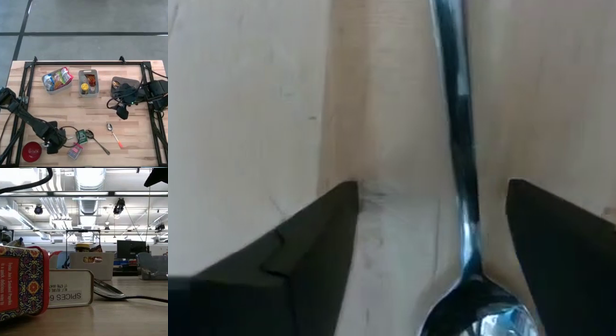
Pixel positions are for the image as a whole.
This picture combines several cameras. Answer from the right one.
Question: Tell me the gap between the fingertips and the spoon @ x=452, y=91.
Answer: About 3.1cm

